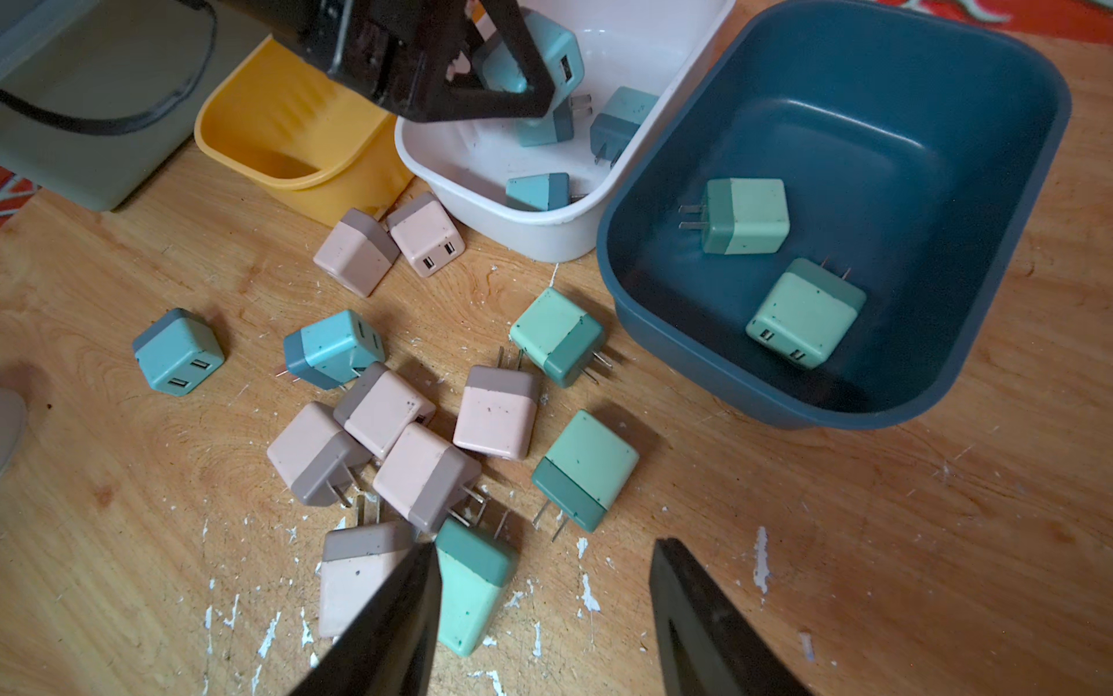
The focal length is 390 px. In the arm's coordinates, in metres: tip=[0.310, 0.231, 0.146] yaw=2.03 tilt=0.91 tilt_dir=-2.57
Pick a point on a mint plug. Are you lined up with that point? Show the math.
Mint plug: pixel (476, 583)
Going straight down, the gripper lands at: (582, 547)
Error right in the image ≈ -0.050 m
Error up in the image ≈ -0.015 m
Image right, in the arm's axes = (cos(yaw), sin(yaw)) = (cos(2.03), sin(2.03)) = (-0.443, 0.896)
Image up, in the arm's axes = (-sin(yaw), cos(yaw)) = (-0.896, -0.443)
Move = error right × image right + error up × image up = -0.050 × (-0.443, 0.896) + (-0.015) × (-0.896, -0.443) = (0.036, -0.038) m
New position = tip + move = (0.310, 0.231) + (0.036, -0.038) = (0.346, 0.193) m
Distance to move = √(0.036² + (-0.038)²) = 0.052 m
Lined up (within 0.02 m)? 0.052 ≥ 0.02, so no
